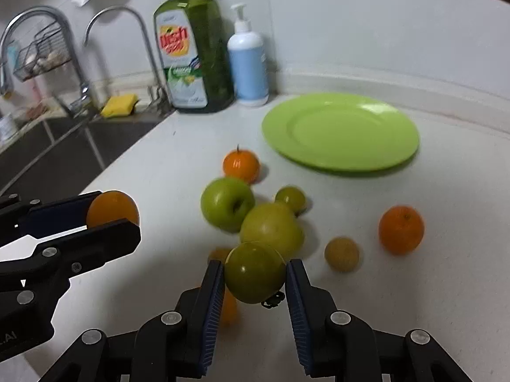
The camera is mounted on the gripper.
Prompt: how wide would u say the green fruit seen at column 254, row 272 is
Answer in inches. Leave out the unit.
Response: 1.1

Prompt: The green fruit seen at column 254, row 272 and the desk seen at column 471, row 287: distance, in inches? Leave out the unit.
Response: 8.0

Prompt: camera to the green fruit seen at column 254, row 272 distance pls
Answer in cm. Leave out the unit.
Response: 11.1

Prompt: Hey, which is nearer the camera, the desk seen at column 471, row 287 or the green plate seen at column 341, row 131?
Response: desk

